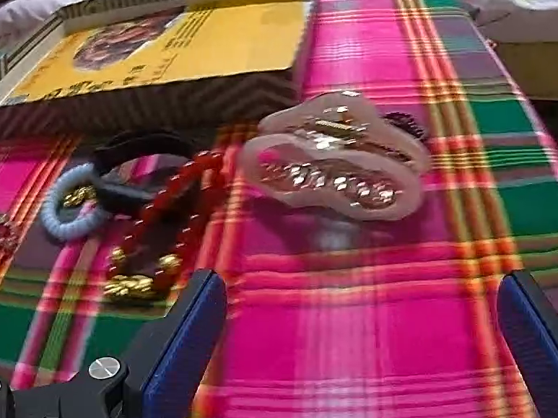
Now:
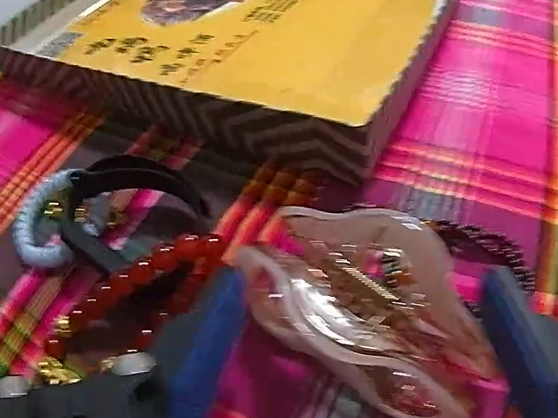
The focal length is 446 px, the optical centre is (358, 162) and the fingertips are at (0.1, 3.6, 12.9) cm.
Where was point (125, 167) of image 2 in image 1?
[132, 139]
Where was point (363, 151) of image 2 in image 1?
[293, 87]
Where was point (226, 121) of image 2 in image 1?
[191, 99]
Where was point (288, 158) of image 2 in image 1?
[240, 113]
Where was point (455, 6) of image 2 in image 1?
[319, 4]
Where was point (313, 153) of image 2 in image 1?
[258, 101]
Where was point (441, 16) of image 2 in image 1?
[313, 7]
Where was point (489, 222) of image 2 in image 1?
[387, 110]
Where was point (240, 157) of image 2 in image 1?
[204, 125]
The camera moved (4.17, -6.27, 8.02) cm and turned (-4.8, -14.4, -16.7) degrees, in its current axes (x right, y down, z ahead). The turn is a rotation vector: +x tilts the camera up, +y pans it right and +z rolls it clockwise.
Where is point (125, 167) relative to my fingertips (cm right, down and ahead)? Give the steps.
In image 1: (132, 139)
Lens distortion: large, but it has little effect on this depth
Without the rotation = (132, 139) rotated by (4.8, 14.4, 16.7) degrees = (276, 61)
Disparity in x = 276 − 125 = 151 px
Pixels from centre = 276 − 358 = -82 px
Depth = (focal length × move right − pixels from centre × move ahead) / disparity = (446 × 4.17 − (-82) × 8.02) / 151 = (1859.82 − (-657.64)) / 151 = 2517.46 / 151 = 16.7 cm
Right of the camera ≈ -9.7 cm
Down from the camera ≈ 0.2 cm
From the fingertips = (right, down, depth) − fingertips = (-9.7, 0.2, 16.7) − (0.1, 3.6, 12.9) = (-9.8, -3.4, 3.8) cm
Would the fingertips close on that exact spot? no
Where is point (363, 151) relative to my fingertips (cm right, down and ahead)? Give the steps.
In image 1: (293, 87)
Lens distortion: small
Without the rotation = (293, 87) rotated by (4.8, 14.4, 16.7) degrees = (434, 49)
Disparity in y = 49 − 151 = -102 px
Pixels from centre = 49 − 162 = -113 px
Depth = (focal length × move down − pixels from centre × move ahead) / disparity = (446 × (-6.27) − (-113) × 8.02) / (-102) = (-2796.42 − (-906.26)) / (-102) = -1890.16 / (-102) = 18.5 cm
Right of the camera = (x − centre x) × depth / focal length = (363 − 358) × 18.5 / 446 = 0.2 cm
Down from the camera = (y − centre y) × depth / focal length = (151 − 162) × 18.5 / 446 = -0.5 cm
From the fingertips = (right, down, depth) − fingertips = (0.2, -0.5, 18.5) − (0.1, 3.6, 12.9) = (0.1, -4.1, 5.6) cm
Would the fingertips close on that exact spot? no
